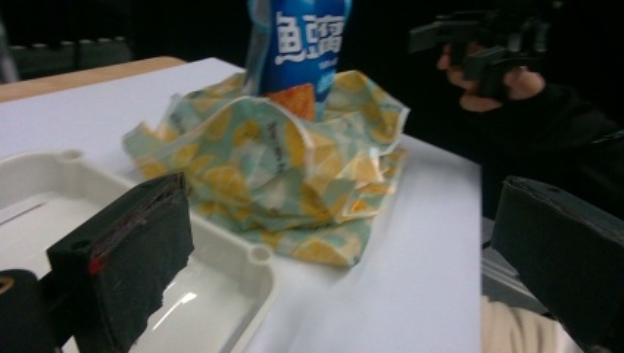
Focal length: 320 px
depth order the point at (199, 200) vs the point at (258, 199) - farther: The point at (199, 200)
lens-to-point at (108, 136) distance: 33cm
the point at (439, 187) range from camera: 41cm
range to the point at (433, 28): 35cm
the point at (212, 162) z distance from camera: 24cm
